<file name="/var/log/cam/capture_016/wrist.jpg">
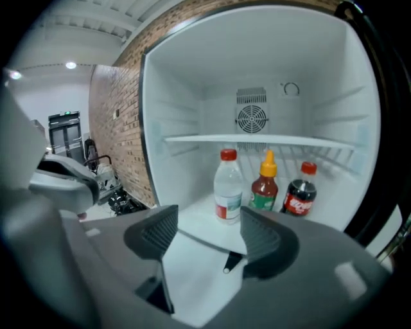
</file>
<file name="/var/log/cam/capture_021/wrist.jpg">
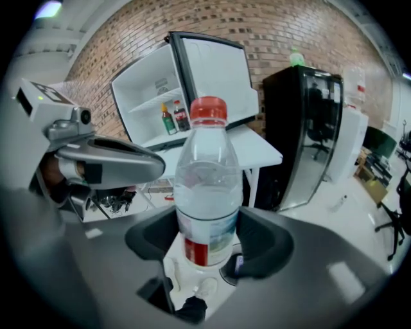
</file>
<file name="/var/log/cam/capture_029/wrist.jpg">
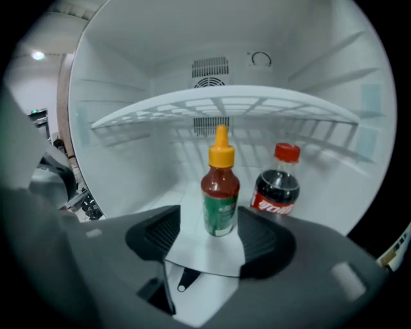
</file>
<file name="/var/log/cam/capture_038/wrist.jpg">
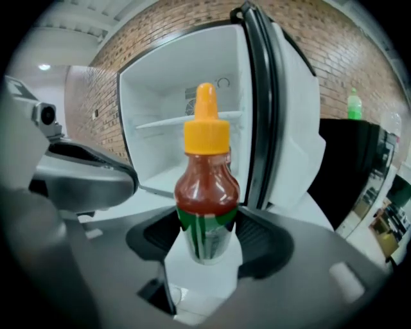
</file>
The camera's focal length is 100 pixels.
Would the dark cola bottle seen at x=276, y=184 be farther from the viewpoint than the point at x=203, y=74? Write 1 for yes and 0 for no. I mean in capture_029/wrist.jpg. 0
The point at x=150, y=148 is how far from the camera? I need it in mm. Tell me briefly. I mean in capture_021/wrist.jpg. Estimated at 490 mm.
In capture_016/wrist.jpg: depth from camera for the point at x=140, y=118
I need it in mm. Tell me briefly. Somewhere near 166 mm.
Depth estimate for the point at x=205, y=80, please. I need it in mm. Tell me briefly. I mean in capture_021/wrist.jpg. About 314 mm from the camera.
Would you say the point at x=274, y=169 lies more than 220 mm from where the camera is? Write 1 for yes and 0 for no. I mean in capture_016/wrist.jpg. 0
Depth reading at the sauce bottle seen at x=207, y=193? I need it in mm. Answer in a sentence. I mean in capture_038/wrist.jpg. Its depth is about 59 mm.
